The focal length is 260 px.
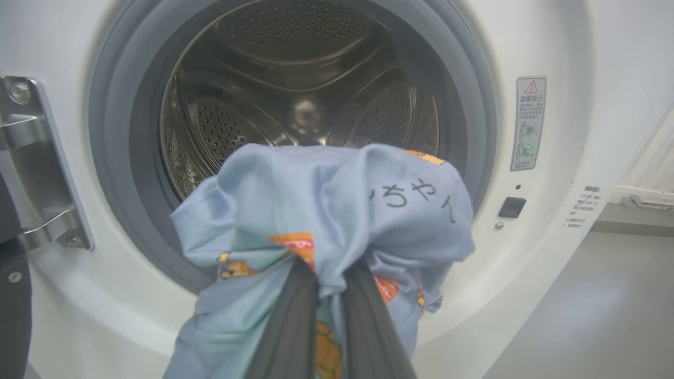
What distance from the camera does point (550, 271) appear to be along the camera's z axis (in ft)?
0.90

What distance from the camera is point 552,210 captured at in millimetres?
239

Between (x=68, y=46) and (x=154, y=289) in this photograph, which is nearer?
(x=68, y=46)

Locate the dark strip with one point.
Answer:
(10, 305)

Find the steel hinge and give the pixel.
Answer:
(36, 158)

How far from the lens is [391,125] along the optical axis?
1.622ft

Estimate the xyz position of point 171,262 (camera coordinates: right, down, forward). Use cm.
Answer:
(-14.8, 7.3, 22.7)

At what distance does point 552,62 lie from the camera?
18.7 cm

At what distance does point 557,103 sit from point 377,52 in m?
0.28

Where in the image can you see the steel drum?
(294, 79)

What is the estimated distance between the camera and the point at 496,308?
0.29 meters

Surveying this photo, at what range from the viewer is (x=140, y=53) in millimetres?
149

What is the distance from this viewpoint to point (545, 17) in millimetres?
170

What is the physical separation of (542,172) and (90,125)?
362 mm

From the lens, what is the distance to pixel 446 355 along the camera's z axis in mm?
321

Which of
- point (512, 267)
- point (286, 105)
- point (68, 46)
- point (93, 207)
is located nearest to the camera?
point (68, 46)

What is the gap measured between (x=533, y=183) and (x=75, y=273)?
16.67 inches

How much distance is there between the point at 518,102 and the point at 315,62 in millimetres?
299

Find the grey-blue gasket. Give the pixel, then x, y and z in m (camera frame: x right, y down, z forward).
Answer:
(118, 158), at (-0.156, -0.017, 0.180)

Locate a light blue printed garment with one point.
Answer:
(326,200)

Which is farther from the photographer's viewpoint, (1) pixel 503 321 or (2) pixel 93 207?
(1) pixel 503 321

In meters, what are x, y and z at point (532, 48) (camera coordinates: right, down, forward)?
(0.142, -0.097, 0.181)
